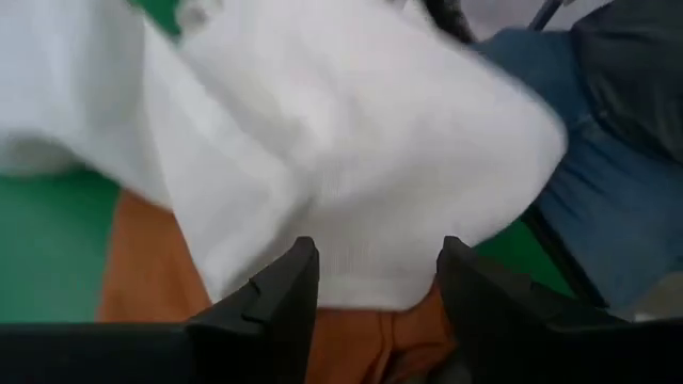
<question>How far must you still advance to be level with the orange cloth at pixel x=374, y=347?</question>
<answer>Approx. 0.9 inches.</answer>
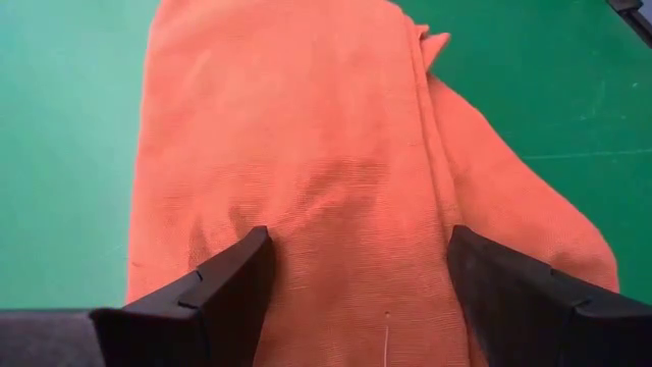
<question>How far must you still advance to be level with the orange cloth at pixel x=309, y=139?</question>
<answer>Approx. 1.4 inches.</answer>
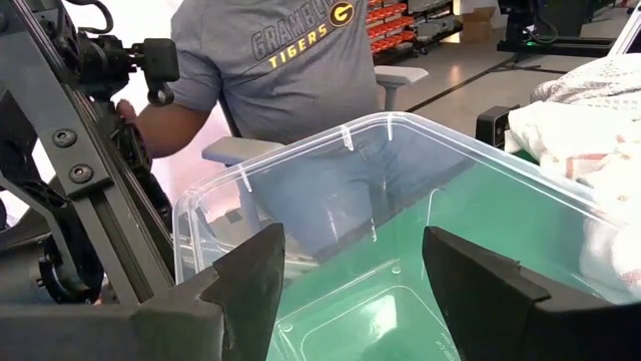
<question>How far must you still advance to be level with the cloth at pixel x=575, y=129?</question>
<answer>Approx. 9.2 inches.</answer>
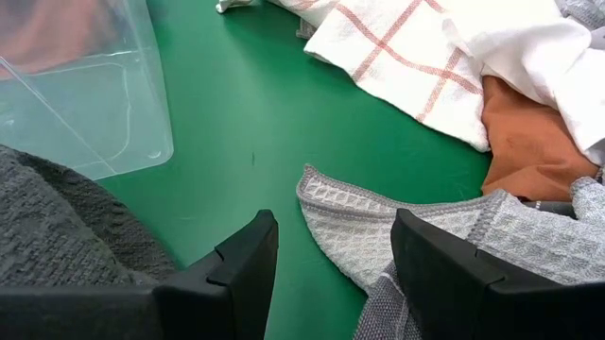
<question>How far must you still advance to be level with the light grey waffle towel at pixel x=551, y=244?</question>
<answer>Approx. 0.3 inches.</answer>
